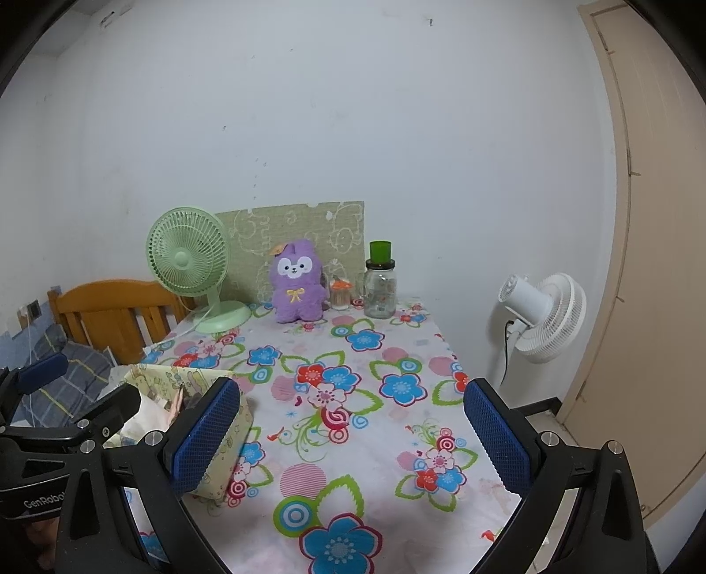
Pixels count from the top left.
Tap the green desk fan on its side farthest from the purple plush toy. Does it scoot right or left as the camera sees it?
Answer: right
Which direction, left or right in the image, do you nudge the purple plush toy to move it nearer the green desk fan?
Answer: left
